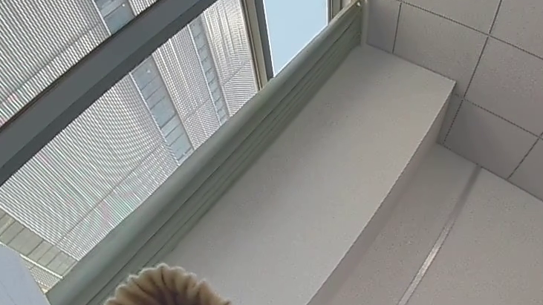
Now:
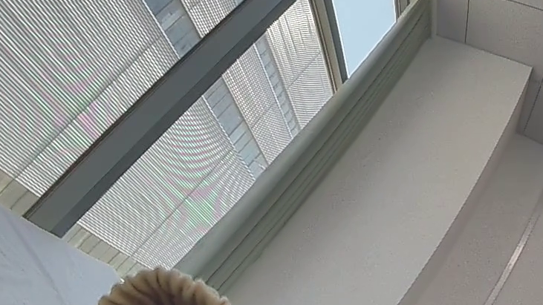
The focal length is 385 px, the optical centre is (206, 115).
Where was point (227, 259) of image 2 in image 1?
[143, 247]
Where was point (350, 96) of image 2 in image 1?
[275, 94]
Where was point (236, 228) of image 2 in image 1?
[150, 219]
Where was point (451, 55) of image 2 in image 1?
[378, 63]
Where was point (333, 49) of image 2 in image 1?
[260, 45]
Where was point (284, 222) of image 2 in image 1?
[200, 215]
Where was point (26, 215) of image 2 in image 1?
out of view
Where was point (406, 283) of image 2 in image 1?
[318, 281]
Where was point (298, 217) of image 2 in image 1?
[215, 212]
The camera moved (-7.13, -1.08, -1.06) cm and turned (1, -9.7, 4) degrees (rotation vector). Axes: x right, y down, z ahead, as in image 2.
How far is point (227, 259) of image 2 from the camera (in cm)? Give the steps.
In image 1: (143, 247)
Lens distortion: small
Corrected for the turn = (143, 247) rotated by (-1, 9.7, -4) degrees = (218, 255)
Parallax in x = 218 - 227 = -9 px, too small to triangulate
Depth: about 189.6 cm
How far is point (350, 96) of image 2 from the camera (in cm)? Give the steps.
In image 1: (275, 94)
Lens distortion: small
Corrected for the turn = (275, 94) rotated by (-1, 9.7, -4) degrees = (343, 93)
Parallax in x = 343 - 350 = -7 px, too small to triangulate
Depth: about 213.2 cm
